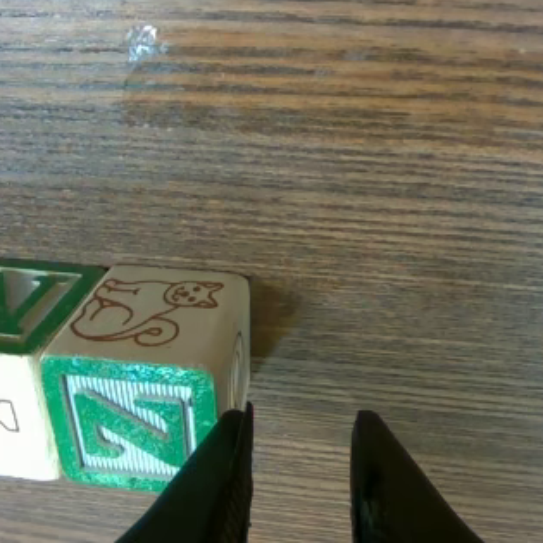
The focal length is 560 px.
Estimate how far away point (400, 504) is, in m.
0.06
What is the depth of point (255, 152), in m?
0.10
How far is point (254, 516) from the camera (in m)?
0.15
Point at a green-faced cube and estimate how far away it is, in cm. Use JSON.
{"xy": [147, 354], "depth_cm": 9.1}
